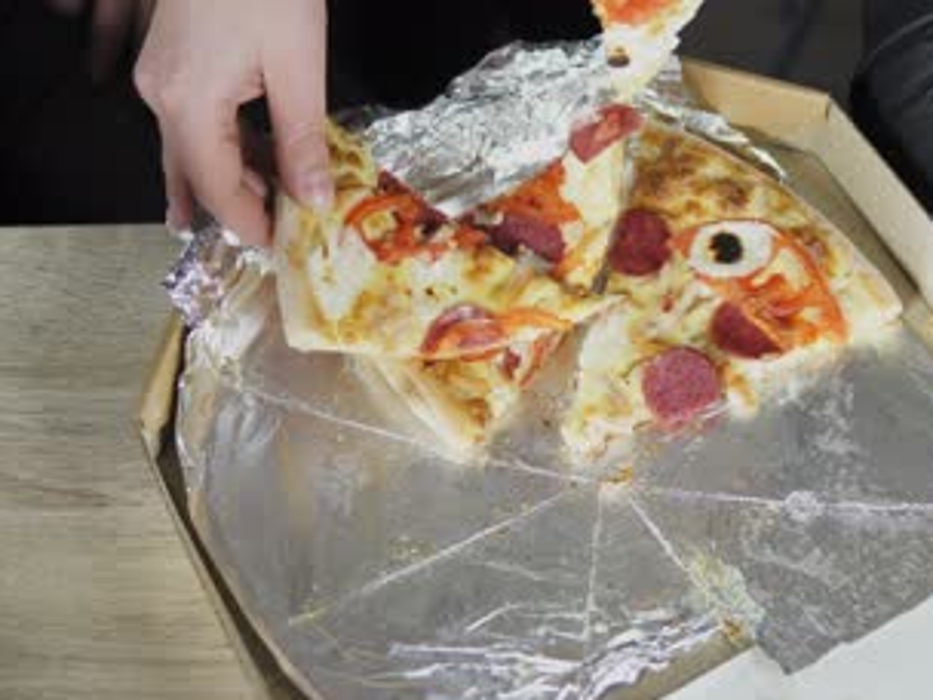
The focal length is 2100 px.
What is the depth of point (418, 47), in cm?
97.4
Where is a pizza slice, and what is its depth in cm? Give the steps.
Location: (713, 299)
Edges: (566, 443), (808, 207)
Span in pixels = √((808 - 566)² + (443 - 207)²) = 338 px
Physical span ≈ 13.5 cm
Distance from the camera = focal length · physical span / span in pixels = 2100 · 13.5 / 338 = 83.9 cm
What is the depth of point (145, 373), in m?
0.783
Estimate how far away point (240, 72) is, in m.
0.741
